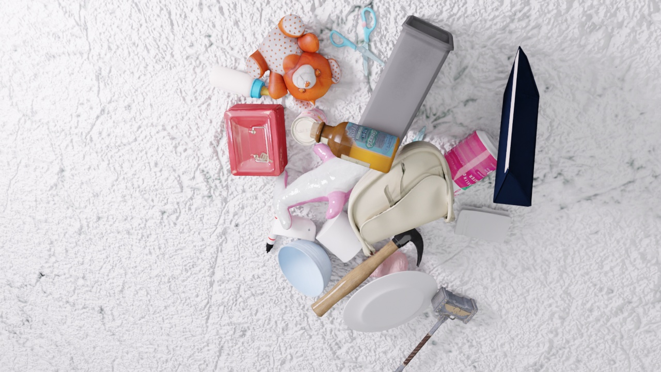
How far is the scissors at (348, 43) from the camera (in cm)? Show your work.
Edges: (334, 29), (367, 76)
Real size across the line of sight ≈ 11.8 cm
Size in the image = sqrt((367 - 334)^2 + (76 - 29)^2) = 57 px
Focal length ≈ 470 px
Distance from the camera = focal length * real size / size in the image = 470 * 11.8 / 57 = 97.3 cm
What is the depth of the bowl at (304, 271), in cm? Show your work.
Edges: (305, 240), (305, 295)
Real size across the line of sight ≈ 13.7 cm
Size in the image = 295 - 240 = 55 px
Distance from the camera = focal length * real size / size in the image = 470 * 13.7 / 55 = 117.1 cm
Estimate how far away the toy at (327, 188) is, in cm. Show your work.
Edges: (345, 160), (284, 229)
Real size across the line of sight ≈ 21.2 cm
Size in the image = sqrt((345 - 284)^2 + (229 - 160)^2) = 92 px
Distance from the camera = focal length * real size / size in the image = 470 * 21.2 / 92 = 108.3 cm
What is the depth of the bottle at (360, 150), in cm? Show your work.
Edges: (311, 128), (395, 156)
Real size across the line of sight ≈ 15.8 cm
Size in the image = sqrt((395 - 311)^2 + (156 - 128)^2) = 89 px
Distance from the camera = focal length * real size / size in the image = 470 * 15.8 / 89 = 83.4 cm
